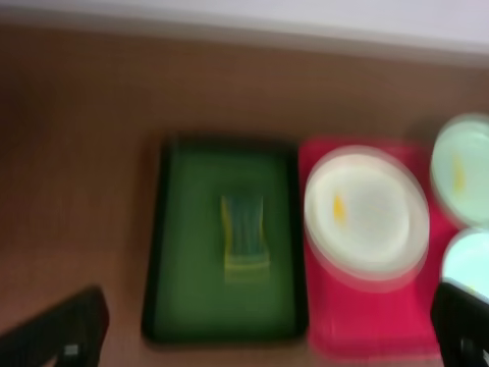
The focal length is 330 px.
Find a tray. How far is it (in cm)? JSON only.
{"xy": [206, 309], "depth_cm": 40.3}
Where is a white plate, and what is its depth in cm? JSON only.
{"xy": [367, 218], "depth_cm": 48.9}
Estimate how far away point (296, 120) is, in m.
0.552
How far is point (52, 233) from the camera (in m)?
0.413
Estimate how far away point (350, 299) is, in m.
0.435
